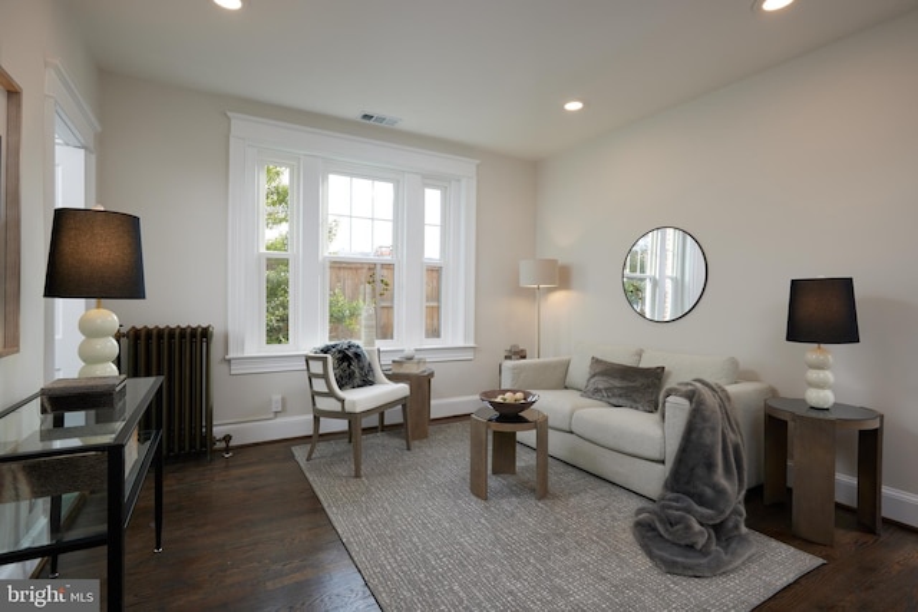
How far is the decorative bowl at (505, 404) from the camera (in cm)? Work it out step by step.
Endpoints: (480, 397), (538, 397)
True span ≈ 35.5 cm
Span in pixels = 538 - 480 = 58 px
Focal length ≈ 450 px
Distance = focal length × true span / span in pixels = 450 × 35.5 / 58 = 275.4 cm
